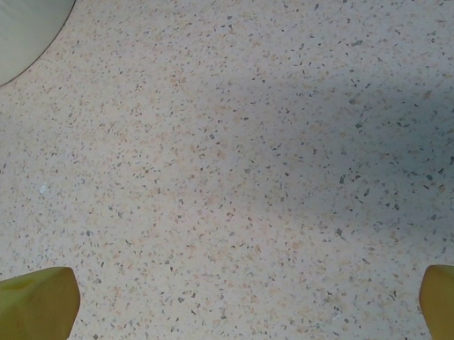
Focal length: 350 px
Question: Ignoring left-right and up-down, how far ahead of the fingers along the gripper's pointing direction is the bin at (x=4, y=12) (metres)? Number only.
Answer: 0.276

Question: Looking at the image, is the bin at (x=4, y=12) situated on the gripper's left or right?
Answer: left

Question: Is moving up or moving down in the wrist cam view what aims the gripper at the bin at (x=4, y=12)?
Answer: up

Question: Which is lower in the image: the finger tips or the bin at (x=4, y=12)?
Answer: the finger tips

